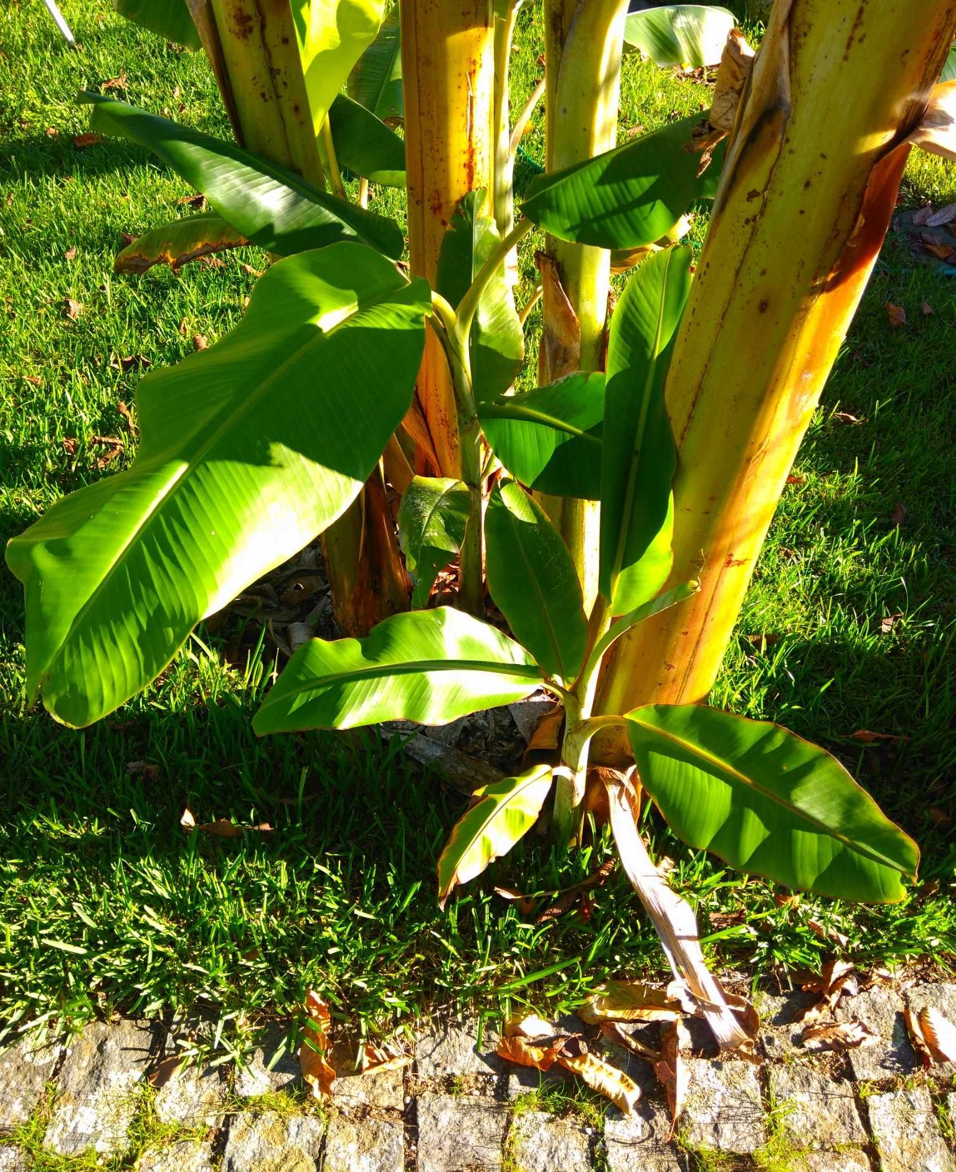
[INFO] the leaf midrib located at <764, 791> ↔ the dead leaf on ground located at <674, 1069> distance: 0.33 m
[INFO] farther of the paving stone located at <99, 1089> and the large banana leaf located at <222, 476>: The paving stone
[INFO] the leaf midrib located at <764, 791> depth (from camera): 1.21 m
[INFO] viewer distance to the dead leaf on ground located at <674, 1069>: 1.35 m
[INFO] estimated depth of pixel <445, 966>: 1.40 m
[INFO] sensor-to-pixel <420, 655> distance: 1.28 m
